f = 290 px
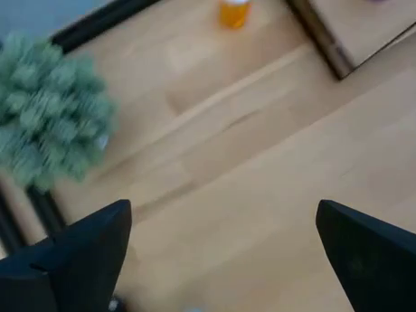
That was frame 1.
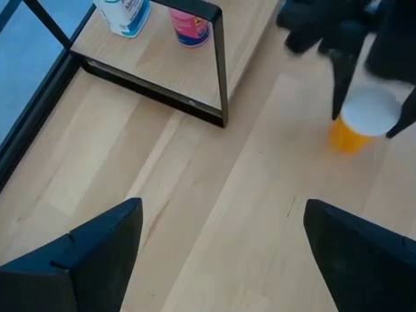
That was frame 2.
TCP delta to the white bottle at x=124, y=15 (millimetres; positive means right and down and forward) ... [-85, -99, 238]
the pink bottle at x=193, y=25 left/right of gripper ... left
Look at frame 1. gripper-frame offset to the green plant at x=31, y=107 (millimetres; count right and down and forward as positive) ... [-148, -18, 146]
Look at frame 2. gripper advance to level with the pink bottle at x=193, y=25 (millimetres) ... 216
